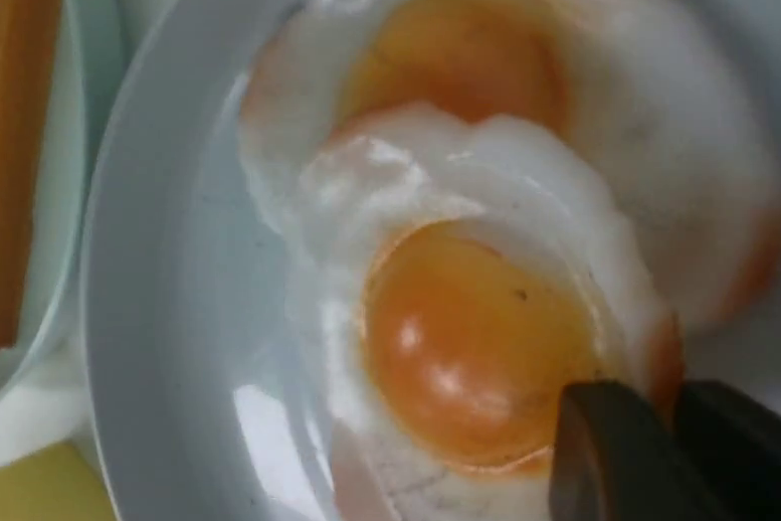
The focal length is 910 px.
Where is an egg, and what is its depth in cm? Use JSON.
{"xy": [461, 16], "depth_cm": 13.2}
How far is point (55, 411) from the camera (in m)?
0.237
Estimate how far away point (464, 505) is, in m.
0.138
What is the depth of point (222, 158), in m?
0.178
